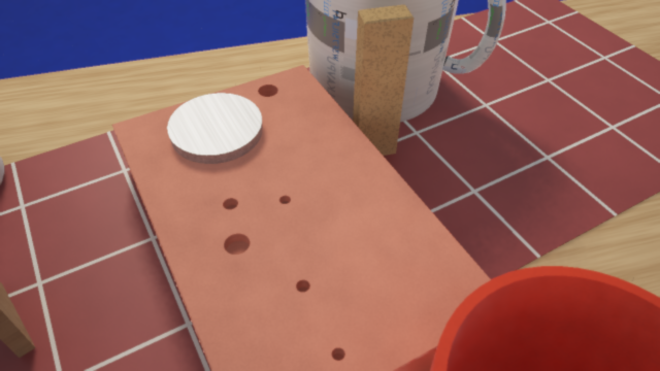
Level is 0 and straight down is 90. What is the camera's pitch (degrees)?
48
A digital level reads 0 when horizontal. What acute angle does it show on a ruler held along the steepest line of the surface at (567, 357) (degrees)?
85
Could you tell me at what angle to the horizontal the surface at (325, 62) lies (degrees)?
88
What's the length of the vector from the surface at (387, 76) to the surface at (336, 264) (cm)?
11
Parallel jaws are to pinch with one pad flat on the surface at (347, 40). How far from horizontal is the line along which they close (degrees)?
1
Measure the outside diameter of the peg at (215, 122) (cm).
5
